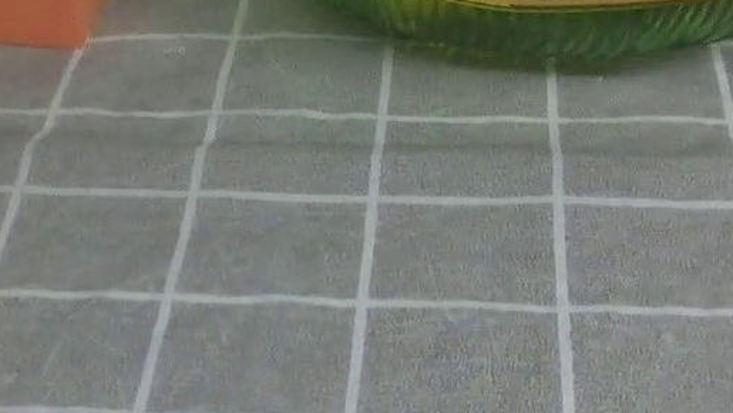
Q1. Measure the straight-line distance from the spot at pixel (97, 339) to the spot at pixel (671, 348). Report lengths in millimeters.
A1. ~136 mm

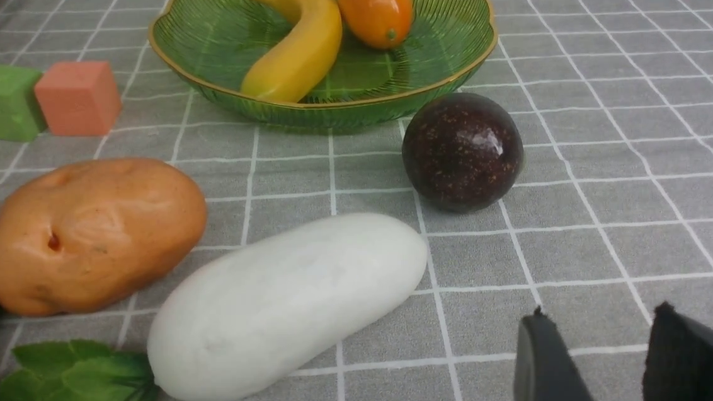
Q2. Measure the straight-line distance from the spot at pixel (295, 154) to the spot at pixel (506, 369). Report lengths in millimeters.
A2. ~190 mm

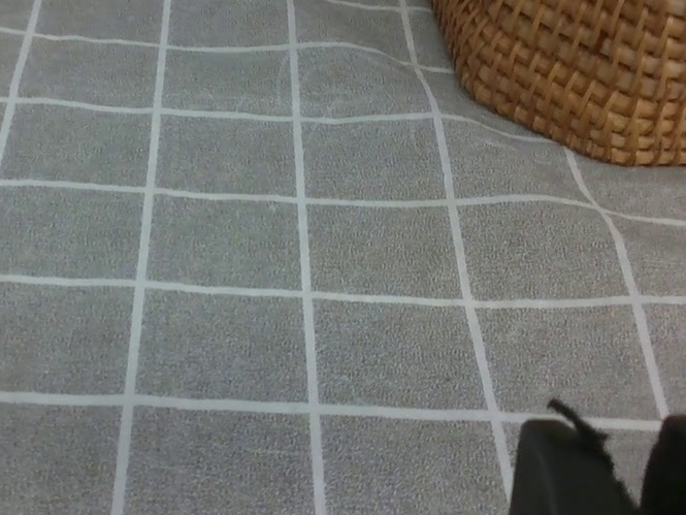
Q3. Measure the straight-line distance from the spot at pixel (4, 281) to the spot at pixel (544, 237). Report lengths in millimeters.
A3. ~163 mm

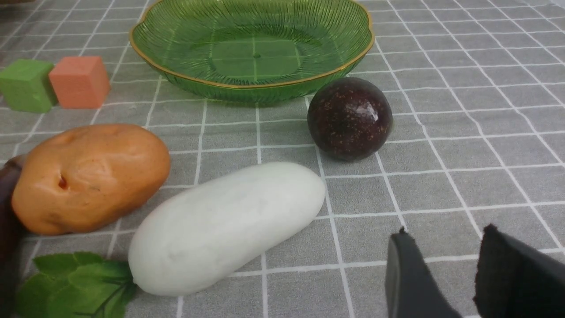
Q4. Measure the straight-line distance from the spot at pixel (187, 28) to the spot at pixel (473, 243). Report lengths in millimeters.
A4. ~392 mm

